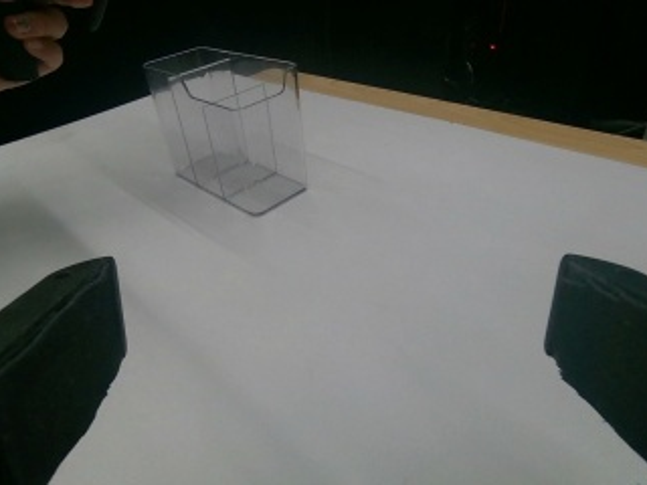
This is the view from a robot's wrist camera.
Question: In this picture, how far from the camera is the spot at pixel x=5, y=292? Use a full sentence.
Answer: Measured from the camera, the spot at pixel x=5, y=292 is 28.5 centimetres away.

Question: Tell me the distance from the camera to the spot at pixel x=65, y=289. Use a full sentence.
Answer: In camera coordinates, the spot at pixel x=65, y=289 has a depth of 7.1 centimetres.

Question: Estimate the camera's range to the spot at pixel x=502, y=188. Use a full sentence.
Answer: Along the camera's viewing axis, the spot at pixel x=502, y=188 is 35.1 centimetres out.

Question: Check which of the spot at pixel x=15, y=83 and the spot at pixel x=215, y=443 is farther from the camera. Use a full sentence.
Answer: Measured from the camera, the farther of the spot at pixel x=15, y=83 and the spot at pixel x=215, y=443 is the spot at pixel x=15, y=83.

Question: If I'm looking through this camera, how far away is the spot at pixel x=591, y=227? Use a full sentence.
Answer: The distance from the camera to the spot at pixel x=591, y=227 is 30.6 centimetres.

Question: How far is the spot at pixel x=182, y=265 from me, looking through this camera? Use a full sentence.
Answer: The range from the camera to the spot at pixel x=182, y=265 is 29.8 centimetres.

